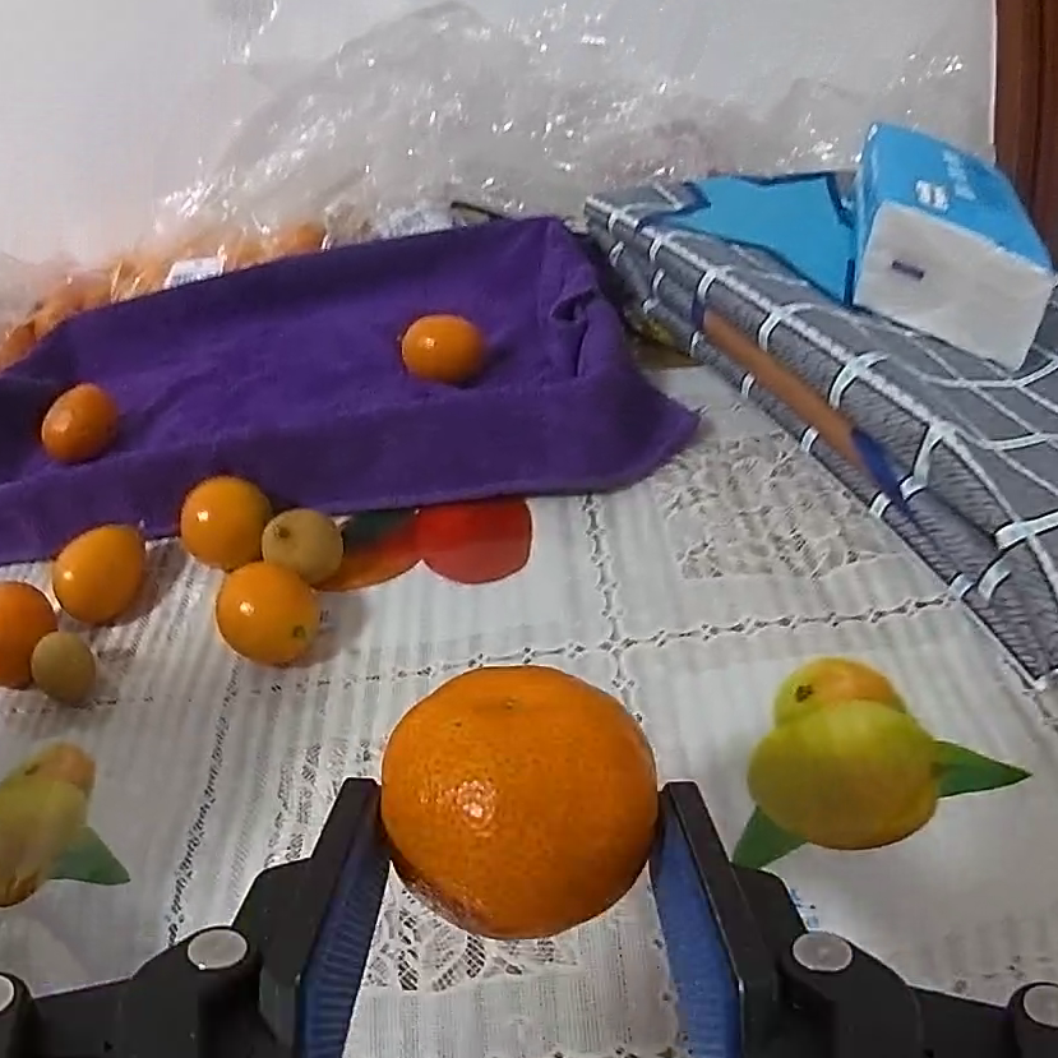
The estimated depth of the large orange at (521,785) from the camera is 10.1 cm.
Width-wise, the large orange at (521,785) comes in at 3.9 cm.
